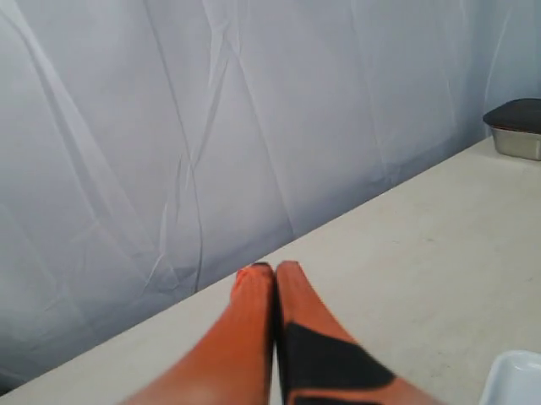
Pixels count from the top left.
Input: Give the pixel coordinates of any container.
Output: (x=517, y=128)
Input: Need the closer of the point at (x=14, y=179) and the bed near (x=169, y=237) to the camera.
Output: bed not found
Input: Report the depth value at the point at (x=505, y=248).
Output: 595 mm
